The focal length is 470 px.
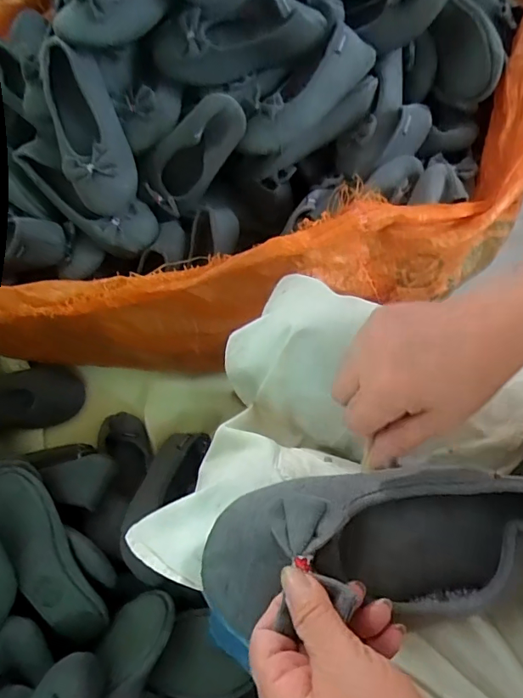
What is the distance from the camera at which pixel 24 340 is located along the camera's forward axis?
2.509 ft

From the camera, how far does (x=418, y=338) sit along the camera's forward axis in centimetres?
27.9

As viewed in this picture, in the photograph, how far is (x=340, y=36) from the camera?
2.223 feet

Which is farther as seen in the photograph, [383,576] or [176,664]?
[176,664]

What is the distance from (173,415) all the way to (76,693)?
1.352ft

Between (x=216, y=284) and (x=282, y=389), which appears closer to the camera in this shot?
(x=282, y=389)

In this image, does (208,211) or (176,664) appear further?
(208,211)

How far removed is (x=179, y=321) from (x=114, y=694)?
1.501ft

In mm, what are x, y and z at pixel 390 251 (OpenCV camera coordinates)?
(167, -125, 611)

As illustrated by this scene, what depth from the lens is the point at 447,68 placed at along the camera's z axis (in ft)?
2.440

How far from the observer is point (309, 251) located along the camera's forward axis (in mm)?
570

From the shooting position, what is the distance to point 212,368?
75.7 centimetres

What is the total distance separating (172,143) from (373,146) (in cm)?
29.9

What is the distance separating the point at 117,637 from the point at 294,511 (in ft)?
1.380

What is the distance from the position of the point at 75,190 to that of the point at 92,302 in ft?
0.678

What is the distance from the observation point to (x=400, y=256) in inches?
24.08

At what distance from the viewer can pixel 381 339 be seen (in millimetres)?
292

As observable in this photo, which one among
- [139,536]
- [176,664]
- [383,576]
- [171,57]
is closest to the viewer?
[383,576]

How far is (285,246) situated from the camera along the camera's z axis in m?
0.544

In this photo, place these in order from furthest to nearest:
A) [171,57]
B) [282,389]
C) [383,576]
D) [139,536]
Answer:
[171,57], [282,389], [139,536], [383,576]

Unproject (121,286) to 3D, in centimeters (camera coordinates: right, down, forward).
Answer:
(-17.7, -7.9, 60.2)

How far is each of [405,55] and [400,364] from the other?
26.09 inches

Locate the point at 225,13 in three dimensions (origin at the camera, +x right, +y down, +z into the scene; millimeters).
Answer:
(-53, -498, 703)
